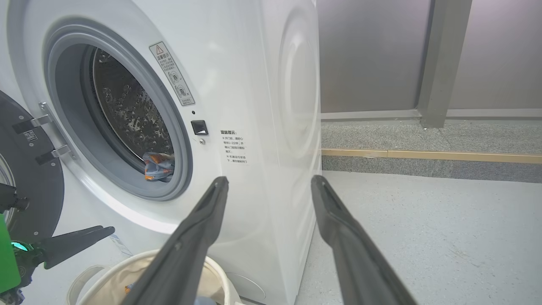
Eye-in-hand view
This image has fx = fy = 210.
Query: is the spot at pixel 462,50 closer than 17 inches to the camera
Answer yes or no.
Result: no
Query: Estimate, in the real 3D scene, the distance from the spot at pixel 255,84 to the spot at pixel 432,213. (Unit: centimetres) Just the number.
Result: 78.7
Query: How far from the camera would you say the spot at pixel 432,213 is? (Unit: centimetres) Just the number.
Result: 69.5
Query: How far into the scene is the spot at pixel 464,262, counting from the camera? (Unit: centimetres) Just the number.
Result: 53.2
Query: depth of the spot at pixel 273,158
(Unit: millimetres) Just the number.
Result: 305
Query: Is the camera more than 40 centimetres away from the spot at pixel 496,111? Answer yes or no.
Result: yes
